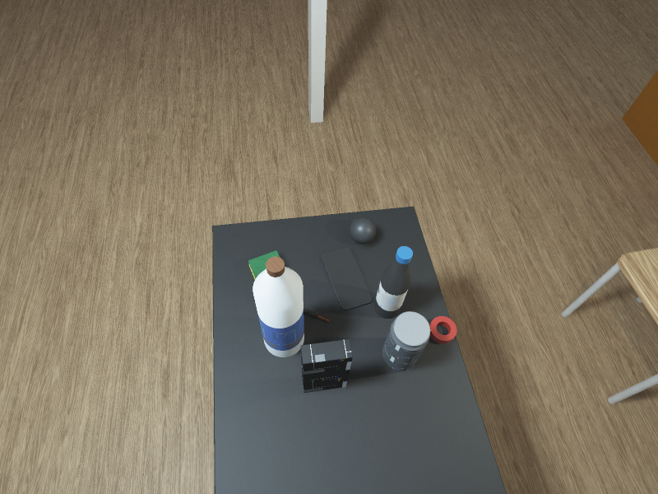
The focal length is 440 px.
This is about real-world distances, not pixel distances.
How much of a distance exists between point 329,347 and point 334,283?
0.280 m

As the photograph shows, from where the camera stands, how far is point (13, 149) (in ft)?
7.876

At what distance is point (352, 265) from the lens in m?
1.077

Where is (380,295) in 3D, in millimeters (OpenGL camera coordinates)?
(110, -103, -952)

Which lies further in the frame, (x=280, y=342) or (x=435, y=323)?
(x=435, y=323)

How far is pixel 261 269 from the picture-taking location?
1039mm

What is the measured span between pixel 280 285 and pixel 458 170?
1.933 meters

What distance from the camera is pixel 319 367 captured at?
79.3 centimetres

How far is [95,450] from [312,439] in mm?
1153

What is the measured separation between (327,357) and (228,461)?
291 mm

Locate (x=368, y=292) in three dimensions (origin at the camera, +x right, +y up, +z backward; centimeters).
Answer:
(9.1, -10.7, -103.7)

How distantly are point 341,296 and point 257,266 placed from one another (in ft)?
0.686

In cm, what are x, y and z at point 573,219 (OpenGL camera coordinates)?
(125.3, 14.1, -227.6)

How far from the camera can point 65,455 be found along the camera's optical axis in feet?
5.221

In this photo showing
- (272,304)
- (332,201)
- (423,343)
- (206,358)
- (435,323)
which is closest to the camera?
(272,304)

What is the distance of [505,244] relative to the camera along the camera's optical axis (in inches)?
85.62

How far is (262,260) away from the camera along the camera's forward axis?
1053 mm

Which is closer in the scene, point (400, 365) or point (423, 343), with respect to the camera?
point (423, 343)

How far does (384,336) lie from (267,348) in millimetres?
258

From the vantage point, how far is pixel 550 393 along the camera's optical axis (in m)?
1.778

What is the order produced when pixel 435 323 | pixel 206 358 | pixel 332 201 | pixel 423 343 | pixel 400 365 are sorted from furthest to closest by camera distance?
pixel 332 201, pixel 206 358, pixel 435 323, pixel 400 365, pixel 423 343

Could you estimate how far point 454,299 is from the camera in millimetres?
1997

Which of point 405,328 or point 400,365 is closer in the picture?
point 405,328
